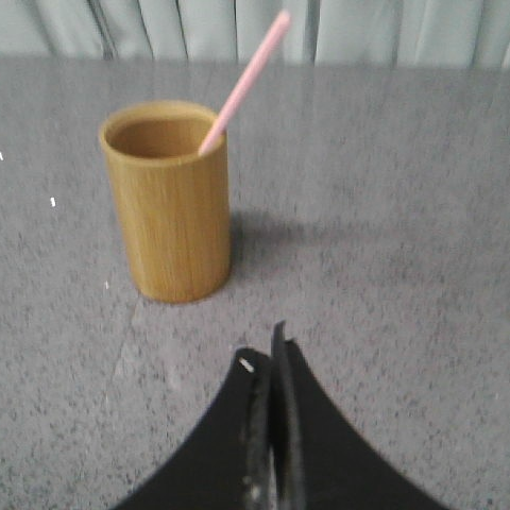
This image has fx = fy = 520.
> If this photo were printed on thin paper and held up to a light, would the pale pink chopstick seen at (277,31) look to the left or right of the cup seen at (171,196) when seen from the front?
A: left
B: right
B: right
> Seen from the wrist camera, if a straight sideways move brings the gripper against the cup seen at (171,196), which side of the cup seen at (171,196), left or right, gets touched?
A: right
B: left
A: right
